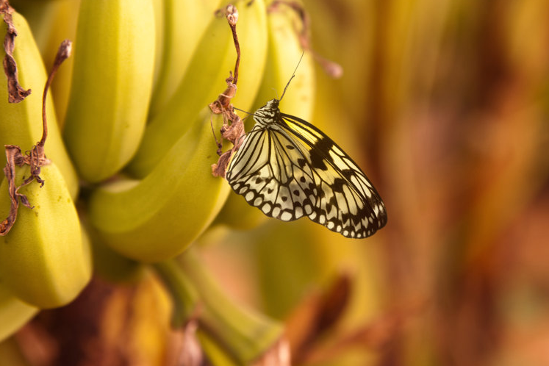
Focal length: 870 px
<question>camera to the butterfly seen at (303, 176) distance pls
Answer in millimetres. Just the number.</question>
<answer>355</answer>
